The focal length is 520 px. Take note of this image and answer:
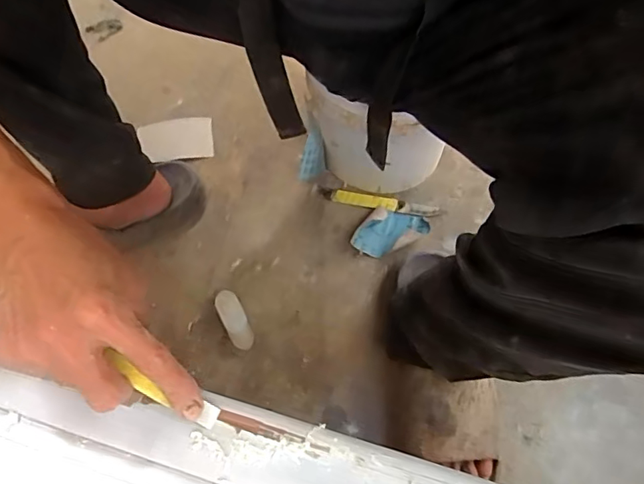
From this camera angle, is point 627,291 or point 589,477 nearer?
point 627,291

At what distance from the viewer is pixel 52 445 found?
34.0 cm

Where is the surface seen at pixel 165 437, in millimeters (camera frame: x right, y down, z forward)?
(-99, 122, 333)

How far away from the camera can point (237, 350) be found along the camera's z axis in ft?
1.972

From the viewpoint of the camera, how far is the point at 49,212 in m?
0.316

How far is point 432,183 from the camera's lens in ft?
2.294

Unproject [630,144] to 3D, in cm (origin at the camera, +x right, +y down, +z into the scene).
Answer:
(10.2, -3.3, 17.5)

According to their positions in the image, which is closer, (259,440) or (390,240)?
(259,440)

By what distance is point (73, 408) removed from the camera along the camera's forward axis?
0.346 metres

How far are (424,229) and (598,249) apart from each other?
0.459 m

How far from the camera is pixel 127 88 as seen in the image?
2.657 ft

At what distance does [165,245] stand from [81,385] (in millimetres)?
360

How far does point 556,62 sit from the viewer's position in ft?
0.731

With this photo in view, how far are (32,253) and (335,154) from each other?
41.0 cm

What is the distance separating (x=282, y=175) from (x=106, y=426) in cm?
43.1

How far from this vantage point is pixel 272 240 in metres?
0.665

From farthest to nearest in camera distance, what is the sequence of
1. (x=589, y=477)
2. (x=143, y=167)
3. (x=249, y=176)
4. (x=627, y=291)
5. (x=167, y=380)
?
(x=249, y=176), (x=143, y=167), (x=589, y=477), (x=167, y=380), (x=627, y=291)

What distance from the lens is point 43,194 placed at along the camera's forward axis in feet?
1.043

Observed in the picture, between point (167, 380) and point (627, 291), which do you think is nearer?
point (627, 291)

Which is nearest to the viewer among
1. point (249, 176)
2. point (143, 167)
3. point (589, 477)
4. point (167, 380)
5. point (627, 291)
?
point (627, 291)

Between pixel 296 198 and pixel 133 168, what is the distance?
0.211m

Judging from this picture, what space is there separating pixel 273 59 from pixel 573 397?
1.530 feet

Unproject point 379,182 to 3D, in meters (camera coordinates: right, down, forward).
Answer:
(0.072, -0.077, 0.666)
